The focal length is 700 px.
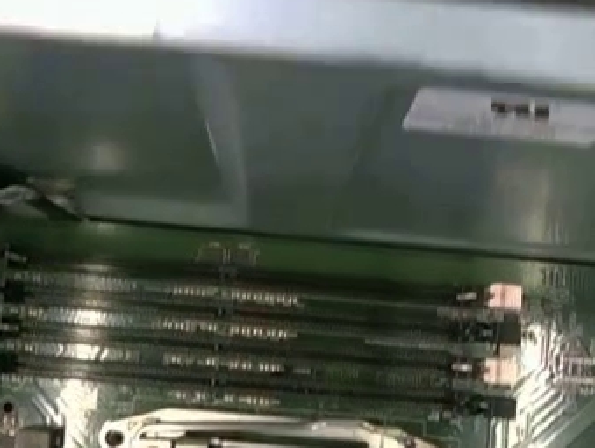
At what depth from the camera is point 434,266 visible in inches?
8.16

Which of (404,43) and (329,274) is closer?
(404,43)

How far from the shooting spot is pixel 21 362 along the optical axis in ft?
0.65

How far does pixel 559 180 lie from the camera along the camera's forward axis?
0.432ft

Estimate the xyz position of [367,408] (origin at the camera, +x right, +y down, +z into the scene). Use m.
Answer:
(0.020, 0.054, 0.200)

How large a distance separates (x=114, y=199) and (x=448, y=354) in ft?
0.34

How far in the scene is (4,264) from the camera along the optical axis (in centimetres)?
19.5

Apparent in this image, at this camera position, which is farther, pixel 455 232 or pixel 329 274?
pixel 329 274

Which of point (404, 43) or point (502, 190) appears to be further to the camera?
point (502, 190)

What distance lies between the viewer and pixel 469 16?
6.3 centimetres

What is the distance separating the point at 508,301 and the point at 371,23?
0.471 ft

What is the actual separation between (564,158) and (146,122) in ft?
0.24

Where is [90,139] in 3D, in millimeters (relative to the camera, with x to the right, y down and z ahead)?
(-40, -16, 138)

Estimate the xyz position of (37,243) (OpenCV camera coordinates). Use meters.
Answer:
(-0.076, 0.006, 0.204)

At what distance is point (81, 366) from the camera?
0.653 feet

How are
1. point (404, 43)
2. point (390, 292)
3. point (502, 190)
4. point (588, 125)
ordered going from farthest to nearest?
point (390, 292)
point (502, 190)
point (588, 125)
point (404, 43)

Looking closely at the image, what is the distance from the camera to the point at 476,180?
0.14 m

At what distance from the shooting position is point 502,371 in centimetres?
18.7

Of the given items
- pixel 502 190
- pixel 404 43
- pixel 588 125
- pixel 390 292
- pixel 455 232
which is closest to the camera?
pixel 404 43

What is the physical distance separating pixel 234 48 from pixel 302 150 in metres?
0.07

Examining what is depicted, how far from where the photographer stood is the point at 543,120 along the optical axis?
4.05 inches

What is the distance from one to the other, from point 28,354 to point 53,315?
0.043ft

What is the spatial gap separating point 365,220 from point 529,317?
66 millimetres
